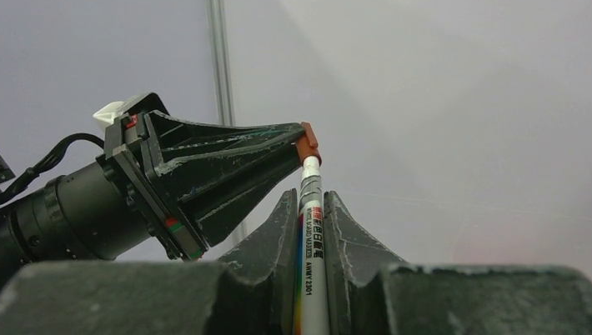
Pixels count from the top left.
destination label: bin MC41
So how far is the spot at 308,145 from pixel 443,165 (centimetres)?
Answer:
56.0 centimetres
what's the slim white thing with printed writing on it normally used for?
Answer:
it looks like a pen or marker, which is normally used for writing or drawing.
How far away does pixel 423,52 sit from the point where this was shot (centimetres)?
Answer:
65.0 centimetres
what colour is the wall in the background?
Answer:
light grey
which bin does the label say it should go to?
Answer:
bin MC41
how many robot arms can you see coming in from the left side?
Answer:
just one
